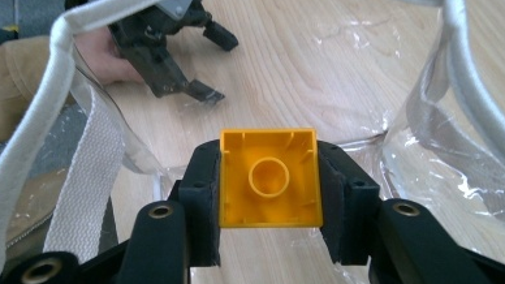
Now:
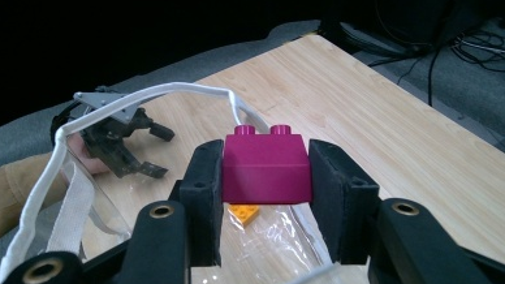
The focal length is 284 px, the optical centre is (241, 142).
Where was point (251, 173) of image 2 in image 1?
moved
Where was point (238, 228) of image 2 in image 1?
hidden
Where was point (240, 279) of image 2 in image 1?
[307, 264]
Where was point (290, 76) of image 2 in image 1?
out of view
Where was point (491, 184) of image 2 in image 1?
out of view
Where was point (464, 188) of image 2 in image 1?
out of view
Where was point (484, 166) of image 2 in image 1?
out of view
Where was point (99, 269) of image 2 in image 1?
on the gripper
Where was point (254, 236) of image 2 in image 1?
hidden
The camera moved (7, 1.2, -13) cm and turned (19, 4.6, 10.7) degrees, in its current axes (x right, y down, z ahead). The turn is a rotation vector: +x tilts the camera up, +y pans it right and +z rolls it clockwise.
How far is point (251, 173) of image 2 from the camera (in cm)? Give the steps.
Match in image 1: it moved, so can't triangulate
Depth by eye ≈ 9.7 cm
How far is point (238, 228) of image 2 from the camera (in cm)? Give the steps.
Match in image 1: hidden, so can't triangulate
Depth by eye ≈ 38.7 cm
